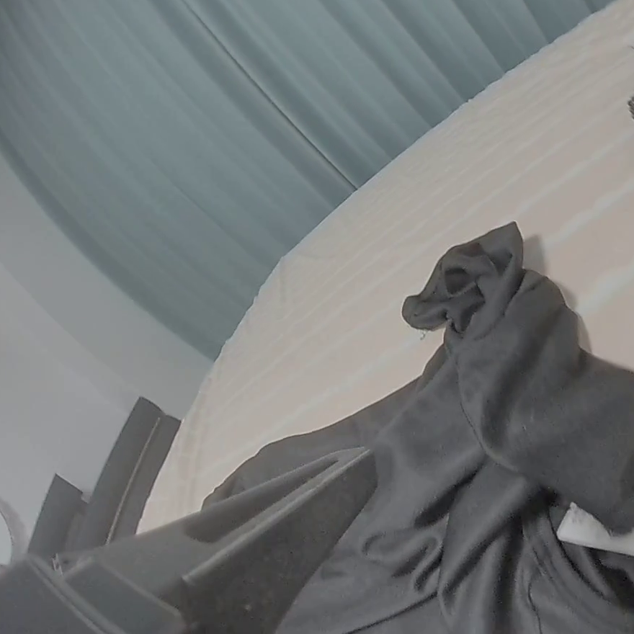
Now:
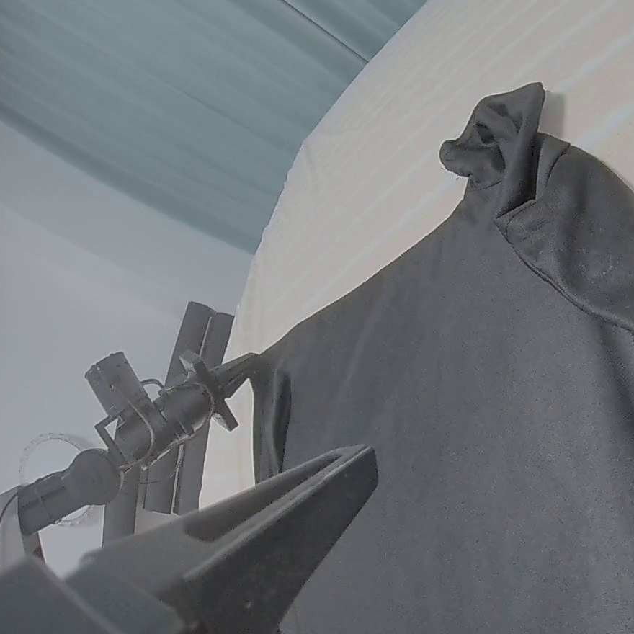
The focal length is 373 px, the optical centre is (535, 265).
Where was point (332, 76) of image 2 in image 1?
[320, 199]
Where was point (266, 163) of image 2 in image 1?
[243, 272]
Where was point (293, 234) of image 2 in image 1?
[251, 357]
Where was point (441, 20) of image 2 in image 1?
[429, 159]
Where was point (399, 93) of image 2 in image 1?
[379, 227]
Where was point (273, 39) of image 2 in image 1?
[269, 152]
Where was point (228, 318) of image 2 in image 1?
[175, 425]
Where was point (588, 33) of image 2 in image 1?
[577, 186]
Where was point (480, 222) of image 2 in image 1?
[446, 397]
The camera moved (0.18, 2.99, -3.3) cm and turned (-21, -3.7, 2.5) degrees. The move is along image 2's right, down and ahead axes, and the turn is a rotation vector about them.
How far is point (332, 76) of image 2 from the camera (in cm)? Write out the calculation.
Match in image 1: (320, 199)
Lens distortion: too large to triangulate
Depth ≈ 139.4 cm
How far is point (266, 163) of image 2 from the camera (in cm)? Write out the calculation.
Match in image 1: (243, 272)
Lens distortion: too large to triangulate
Depth ≈ 168.0 cm
